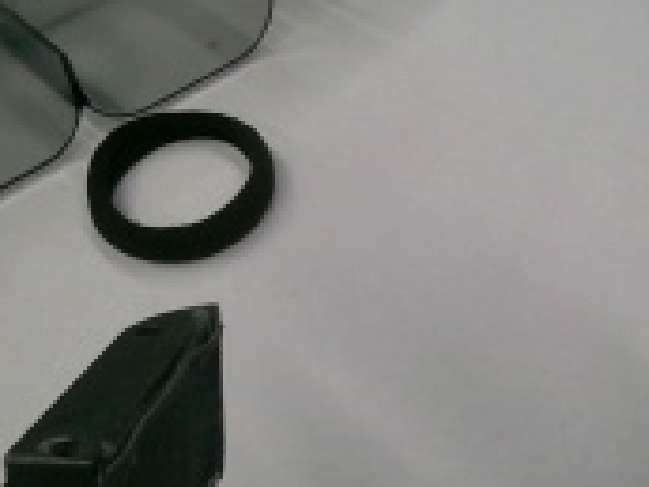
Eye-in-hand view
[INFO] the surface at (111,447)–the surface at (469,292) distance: 11cm
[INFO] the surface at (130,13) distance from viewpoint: 21cm
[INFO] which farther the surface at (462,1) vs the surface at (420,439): the surface at (462,1)
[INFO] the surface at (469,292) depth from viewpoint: 17cm
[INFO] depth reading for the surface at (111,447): 7cm
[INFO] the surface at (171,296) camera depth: 18cm
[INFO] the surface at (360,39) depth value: 24cm
